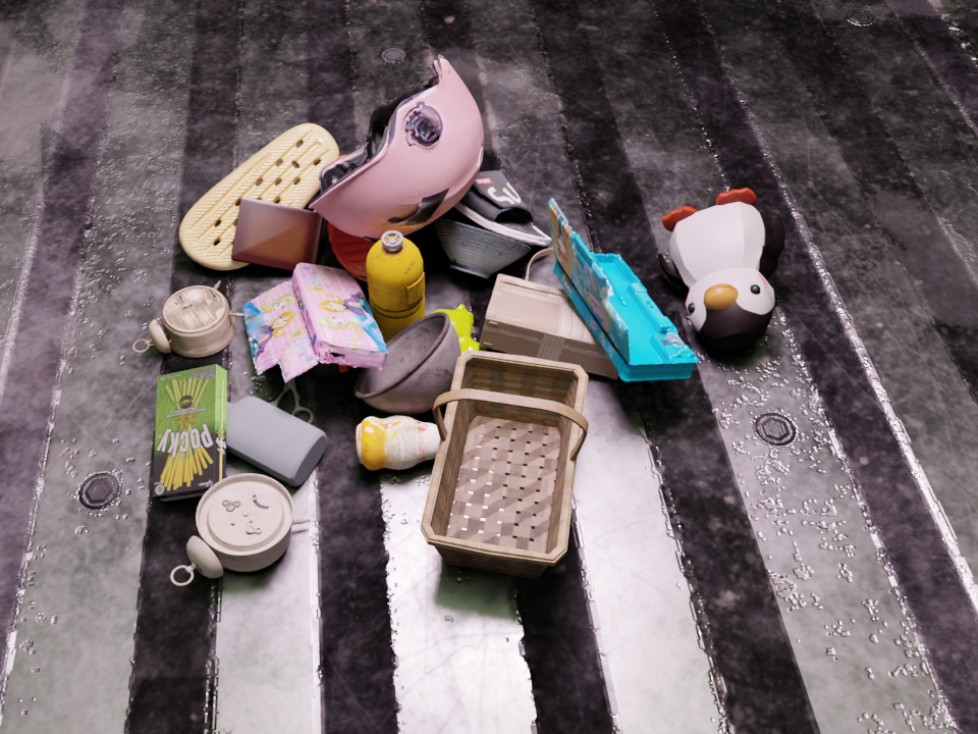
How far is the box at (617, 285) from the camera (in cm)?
110.6
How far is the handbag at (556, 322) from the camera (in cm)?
120.3
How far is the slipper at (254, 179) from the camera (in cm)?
131.4
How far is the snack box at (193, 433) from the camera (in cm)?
108.3
